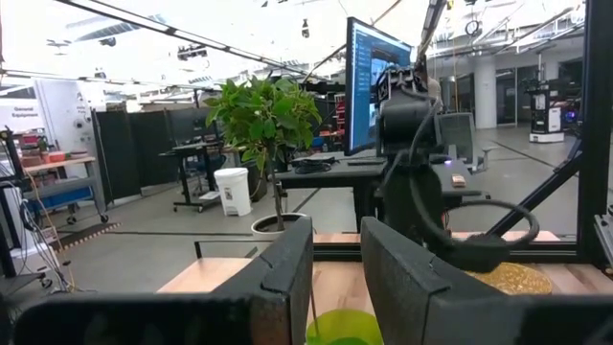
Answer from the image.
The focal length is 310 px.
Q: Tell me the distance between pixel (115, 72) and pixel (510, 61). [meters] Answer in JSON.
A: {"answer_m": 6.50}
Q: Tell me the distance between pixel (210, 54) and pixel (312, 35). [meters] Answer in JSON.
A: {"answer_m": 1.79}
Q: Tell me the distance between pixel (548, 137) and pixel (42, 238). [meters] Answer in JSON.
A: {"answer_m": 6.91}
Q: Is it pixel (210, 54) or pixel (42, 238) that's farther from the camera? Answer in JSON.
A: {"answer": "pixel (210, 54)"}
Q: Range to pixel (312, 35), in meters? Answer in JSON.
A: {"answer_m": 4.96}
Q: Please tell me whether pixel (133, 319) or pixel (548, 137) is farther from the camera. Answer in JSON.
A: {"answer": "pixel (548, 137)"}
